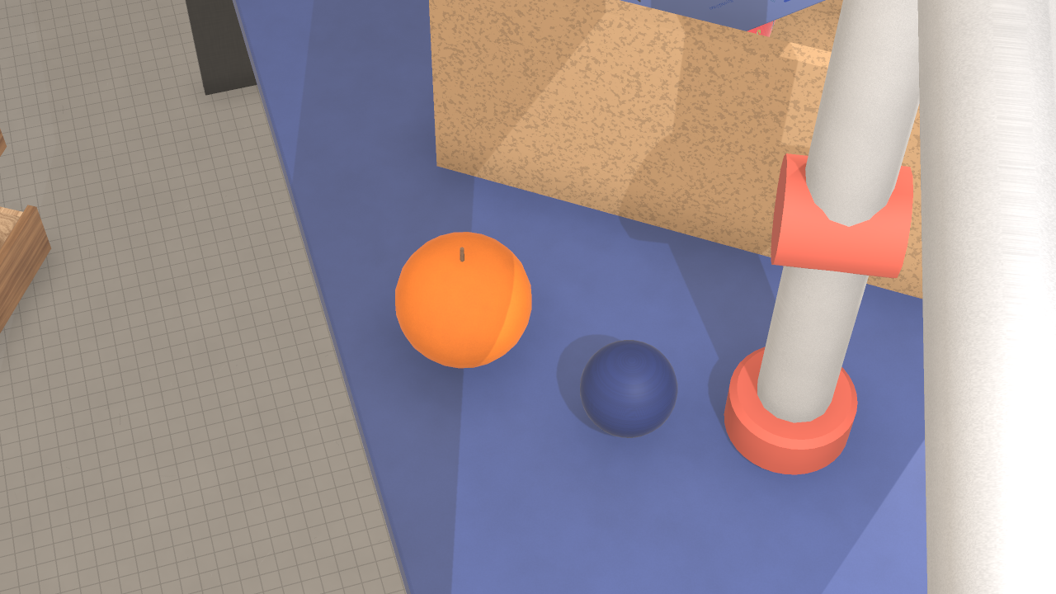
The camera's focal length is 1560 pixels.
### What's the distance from my viewpoint to point (270, 569)?
172.4cm

### Roughly how far is point (270, 569) from point (450, 103) in the actual scene?
87.2cm

### Given the ball seen at (629, 388) and point (425, 0), return the one farther from the camera.
Point (425, 0)

### Which one is deeper in the image, point (187, 49) or point (527, 294)?
Point (187, 49)

### what is distance of point (705, 199) to the camera
98.6cm

